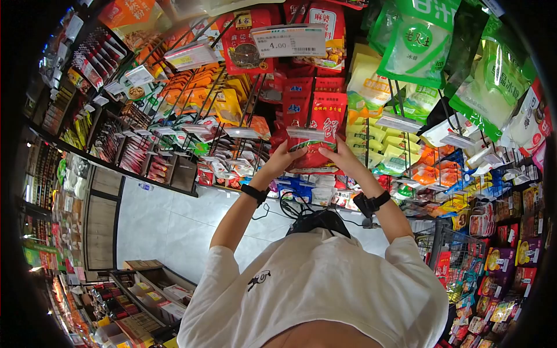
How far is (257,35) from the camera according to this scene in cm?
15.4

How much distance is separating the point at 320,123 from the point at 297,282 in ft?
1.20

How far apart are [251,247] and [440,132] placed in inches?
57.53

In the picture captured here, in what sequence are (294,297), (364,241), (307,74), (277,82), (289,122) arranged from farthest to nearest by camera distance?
(364,241) → (277,82) → (307,74) → (289,122) → (294,297)

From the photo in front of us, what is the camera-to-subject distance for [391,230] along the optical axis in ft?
1.16

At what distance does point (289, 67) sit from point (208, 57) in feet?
1.25

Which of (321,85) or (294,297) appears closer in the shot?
(294,297)

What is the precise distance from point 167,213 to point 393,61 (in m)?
2.08

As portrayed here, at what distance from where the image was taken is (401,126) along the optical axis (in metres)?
0.26

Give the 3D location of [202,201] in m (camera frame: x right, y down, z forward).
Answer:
(-0.794, 0.234, 1.563)

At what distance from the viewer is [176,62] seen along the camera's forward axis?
0.625ft

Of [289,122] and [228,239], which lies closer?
[228,239]

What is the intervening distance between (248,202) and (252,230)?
1.11 m

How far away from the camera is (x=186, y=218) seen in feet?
5.02

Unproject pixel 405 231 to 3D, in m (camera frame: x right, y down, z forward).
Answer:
(0.273, 0.123, 0.328)

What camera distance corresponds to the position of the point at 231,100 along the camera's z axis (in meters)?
0.52

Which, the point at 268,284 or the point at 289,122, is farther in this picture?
the point at 289,122

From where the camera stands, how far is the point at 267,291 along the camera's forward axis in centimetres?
22.5

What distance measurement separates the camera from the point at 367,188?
0.40 meters

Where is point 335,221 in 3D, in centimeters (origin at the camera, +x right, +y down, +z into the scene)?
(15.3, 13.5, 52.5)

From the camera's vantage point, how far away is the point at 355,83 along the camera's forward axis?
38.4cm

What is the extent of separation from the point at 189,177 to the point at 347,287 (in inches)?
66.98

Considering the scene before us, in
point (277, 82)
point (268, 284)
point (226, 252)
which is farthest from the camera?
point (277, 82)
